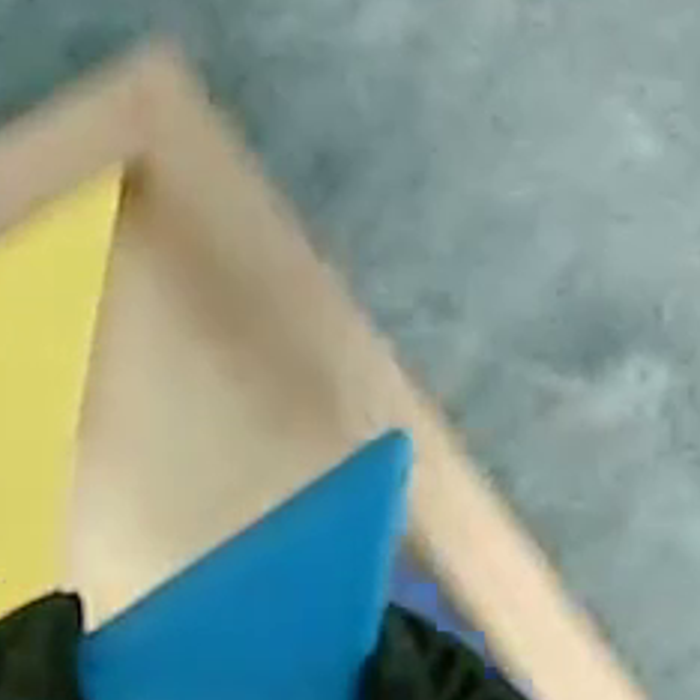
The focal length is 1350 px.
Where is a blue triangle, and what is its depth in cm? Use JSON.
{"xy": [228, 674], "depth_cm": 11.2}
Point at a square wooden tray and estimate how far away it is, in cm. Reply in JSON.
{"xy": [240, 369], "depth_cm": 15.8}
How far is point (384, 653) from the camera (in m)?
0.112
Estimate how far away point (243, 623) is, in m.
0.112
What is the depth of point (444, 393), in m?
0.163
